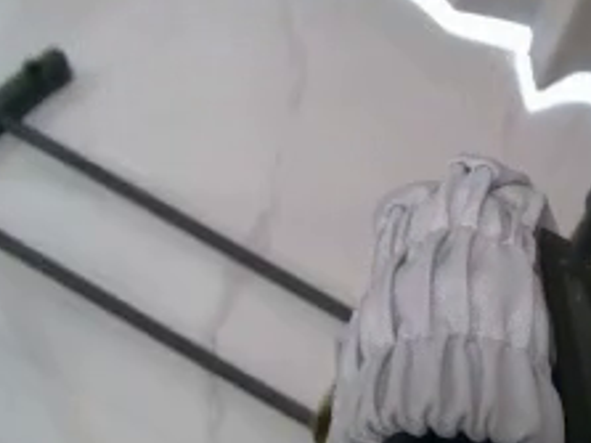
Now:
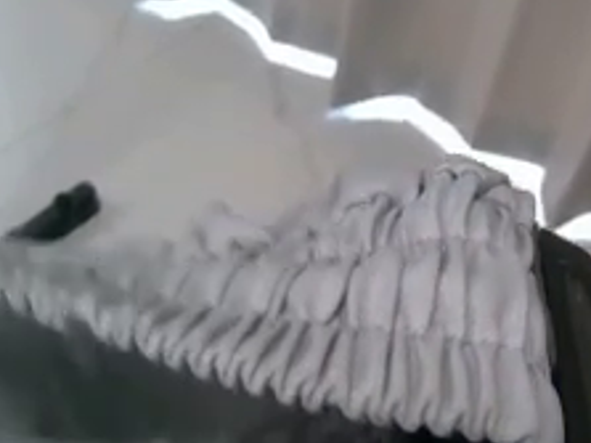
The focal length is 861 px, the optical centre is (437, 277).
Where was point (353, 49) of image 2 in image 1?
out of view
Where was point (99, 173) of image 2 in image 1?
[68, 38]
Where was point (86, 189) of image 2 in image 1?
[56, 55]
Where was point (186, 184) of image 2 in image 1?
[160, 51]
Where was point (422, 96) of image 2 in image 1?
out of view
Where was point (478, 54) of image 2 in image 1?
out of view
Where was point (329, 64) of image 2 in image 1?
out of view
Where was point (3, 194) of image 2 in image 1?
out of view
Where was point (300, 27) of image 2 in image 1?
out of view
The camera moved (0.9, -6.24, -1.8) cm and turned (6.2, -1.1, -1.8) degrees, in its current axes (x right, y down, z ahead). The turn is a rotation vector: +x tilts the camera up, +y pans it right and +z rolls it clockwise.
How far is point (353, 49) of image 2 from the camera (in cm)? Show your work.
In image 1: out of view, so can't triangulate
Depth ~ 139.2 cm
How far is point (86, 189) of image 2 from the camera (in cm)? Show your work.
In image 1: (56, 55)
Lens distortion: small
With the camera's turn undone = (56, 55) rotated by (-6.2, 1.1, 1.8) degrees = (89, 142)
Disparity in y = 142 - 189 = -47 px
Pixels from centre = 142 - 277 = -135 px
Depth = (focal length * move down - pixels from centre * move ahead) / disparity = (861 * (-6.24) - (-135) * (-1.8)) / (-47) = (-5372.64 - 243) / (-47) = -5615.64 / (-47) = 119.5 cm
